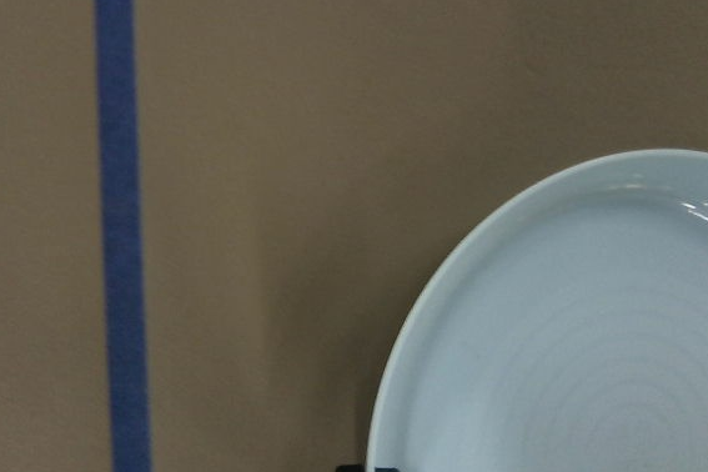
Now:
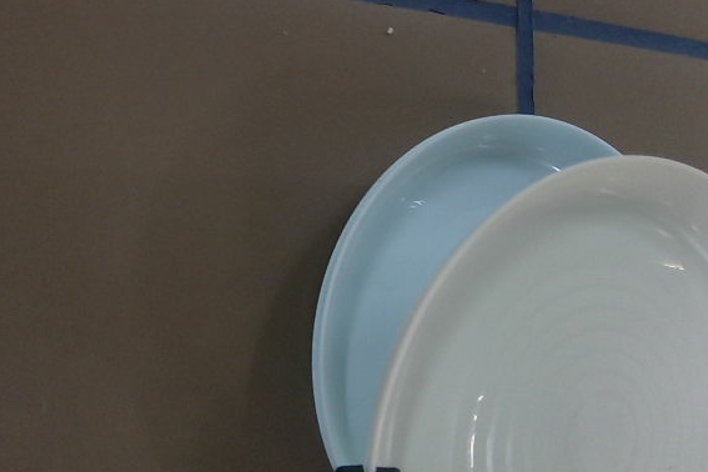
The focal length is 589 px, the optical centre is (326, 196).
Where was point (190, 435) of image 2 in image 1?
out of view
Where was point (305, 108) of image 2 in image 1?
out of view
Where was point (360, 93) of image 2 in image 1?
out of view
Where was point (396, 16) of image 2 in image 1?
out of view
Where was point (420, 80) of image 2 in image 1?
out of view
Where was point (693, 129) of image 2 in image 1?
out of view
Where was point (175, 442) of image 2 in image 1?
out of view
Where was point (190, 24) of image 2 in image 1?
out of view
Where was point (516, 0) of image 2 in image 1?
out of view
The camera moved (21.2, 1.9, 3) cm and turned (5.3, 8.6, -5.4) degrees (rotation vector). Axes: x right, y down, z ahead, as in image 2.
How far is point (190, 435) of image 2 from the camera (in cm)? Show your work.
Same point in image 1: out of view, so can't triangulate
Estimated depth: about 20.2 cm
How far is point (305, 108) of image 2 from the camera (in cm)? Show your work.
Same point in image 1: out of view, so can't triangulate
Estimated depth: about 22.5 cm
